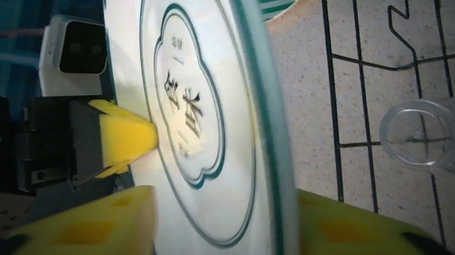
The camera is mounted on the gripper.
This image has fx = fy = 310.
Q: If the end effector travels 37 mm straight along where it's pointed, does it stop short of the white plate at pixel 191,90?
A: yes
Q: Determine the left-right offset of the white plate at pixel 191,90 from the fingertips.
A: 9 mm left
